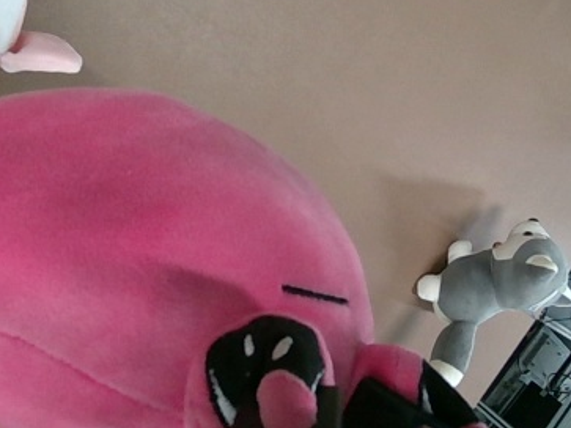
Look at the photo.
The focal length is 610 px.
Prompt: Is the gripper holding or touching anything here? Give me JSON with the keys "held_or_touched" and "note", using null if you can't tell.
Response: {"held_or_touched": null, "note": "The gripper can't be made out clearly enough to tell whether it is holding or touching anything."}

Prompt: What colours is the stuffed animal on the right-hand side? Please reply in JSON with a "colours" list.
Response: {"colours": ["grey", "white"]}

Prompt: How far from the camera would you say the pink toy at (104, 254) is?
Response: 185mm.

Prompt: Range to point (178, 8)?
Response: Close to 518mm.

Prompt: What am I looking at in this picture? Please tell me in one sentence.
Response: A big pink plush toy fills much of the view in front of a plain beige surface, with a grey and white stuffed animal off to the right and part of another soft white and pink object in the top left corner.

